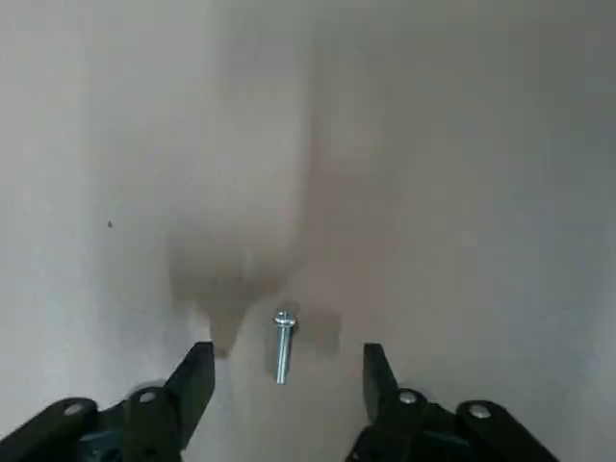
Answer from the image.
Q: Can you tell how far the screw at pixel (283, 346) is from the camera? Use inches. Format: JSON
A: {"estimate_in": 6.4}
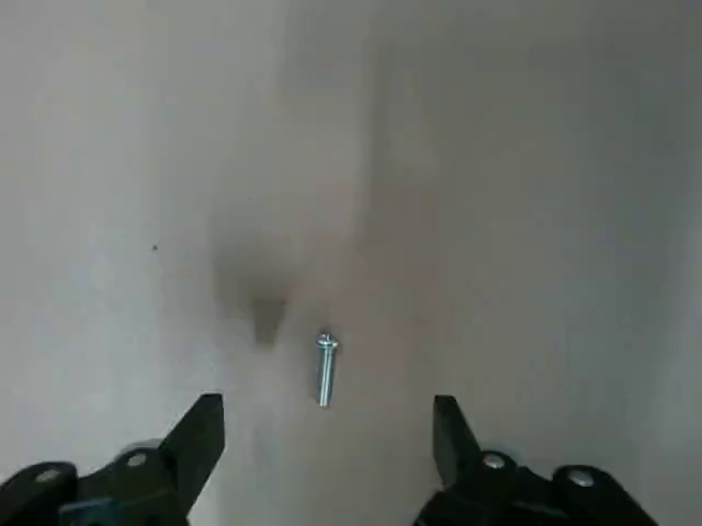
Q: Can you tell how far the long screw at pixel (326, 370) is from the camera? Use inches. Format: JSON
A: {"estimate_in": 7.3}
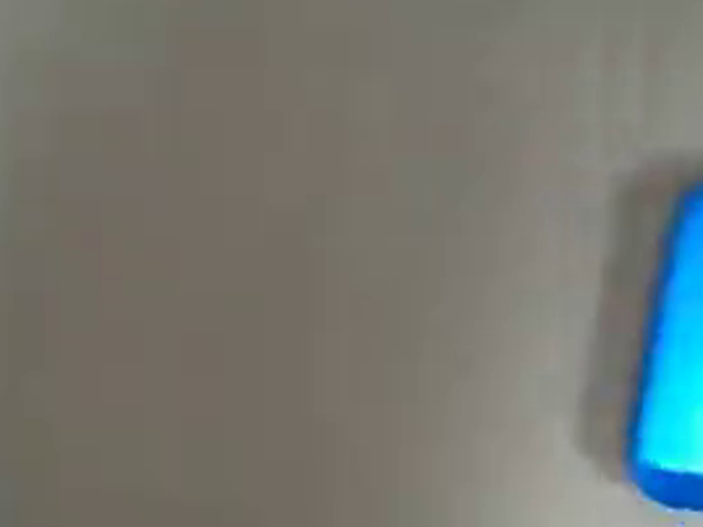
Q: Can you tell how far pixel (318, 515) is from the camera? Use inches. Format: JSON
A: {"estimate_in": 12.6}
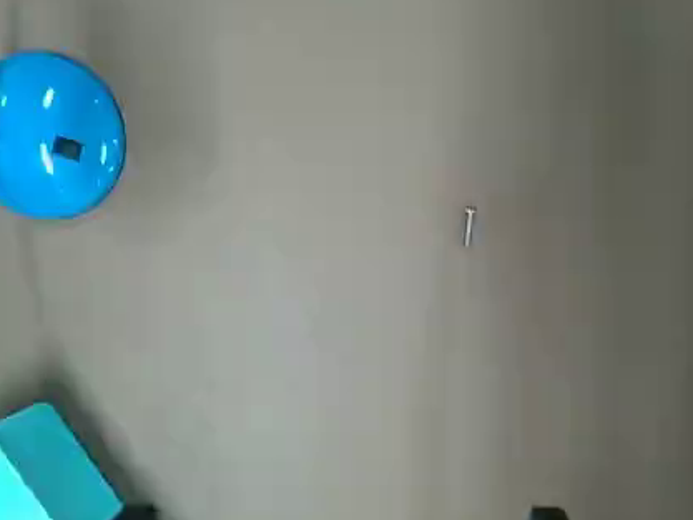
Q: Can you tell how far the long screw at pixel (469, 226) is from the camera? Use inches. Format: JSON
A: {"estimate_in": 22.2}
